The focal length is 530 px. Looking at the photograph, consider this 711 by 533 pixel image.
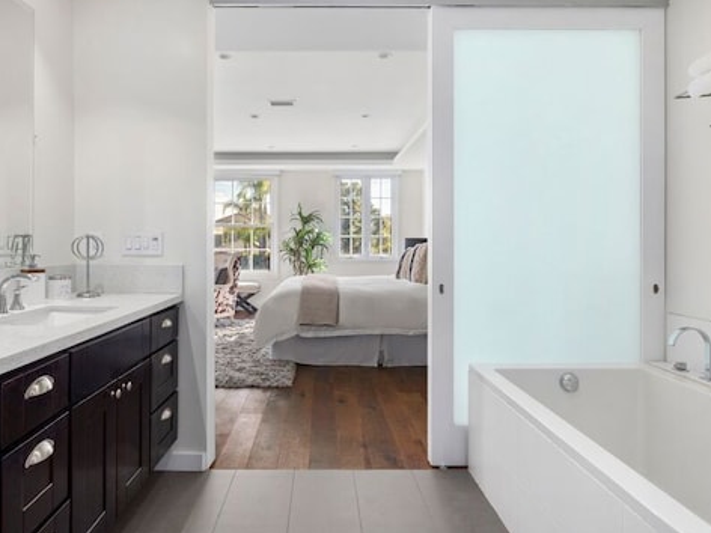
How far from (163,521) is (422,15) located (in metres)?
2.68

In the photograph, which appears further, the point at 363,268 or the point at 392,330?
the point at 363,268

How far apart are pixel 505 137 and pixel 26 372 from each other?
2.31m

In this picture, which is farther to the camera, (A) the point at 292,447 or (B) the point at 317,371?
(B) the point at 317,371

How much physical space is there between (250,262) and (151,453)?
6.50 meters

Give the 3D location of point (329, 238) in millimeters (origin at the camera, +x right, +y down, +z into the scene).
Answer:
(-435, -451, 8466)

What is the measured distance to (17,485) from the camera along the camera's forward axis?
4.07 ft

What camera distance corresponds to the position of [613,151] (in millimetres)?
2726

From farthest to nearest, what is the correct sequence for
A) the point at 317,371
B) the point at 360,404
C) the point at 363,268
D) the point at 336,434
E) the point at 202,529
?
the point at 363,268 > the point at 317,371 > the point at 360,404 > the point at 336,434 > the point at 202,529

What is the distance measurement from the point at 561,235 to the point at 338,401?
1.87 metres

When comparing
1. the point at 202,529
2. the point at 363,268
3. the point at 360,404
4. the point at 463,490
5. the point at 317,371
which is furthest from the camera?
the point at 363,268

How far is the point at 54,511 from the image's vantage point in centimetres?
143

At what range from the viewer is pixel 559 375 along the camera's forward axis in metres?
2.59

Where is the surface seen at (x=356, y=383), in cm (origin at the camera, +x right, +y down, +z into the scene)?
(0, 92, 424)

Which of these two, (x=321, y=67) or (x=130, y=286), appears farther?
(x=321, y=67)

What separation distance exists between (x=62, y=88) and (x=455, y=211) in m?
2.01

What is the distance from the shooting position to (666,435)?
2376 mm

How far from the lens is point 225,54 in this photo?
3840 mm

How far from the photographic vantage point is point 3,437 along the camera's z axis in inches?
46.4

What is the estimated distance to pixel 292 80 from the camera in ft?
15.0

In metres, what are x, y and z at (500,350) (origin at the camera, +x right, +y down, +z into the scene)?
(0.72, 0.42, 2.76)

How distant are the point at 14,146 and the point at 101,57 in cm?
71

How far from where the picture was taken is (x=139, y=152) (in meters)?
2.55
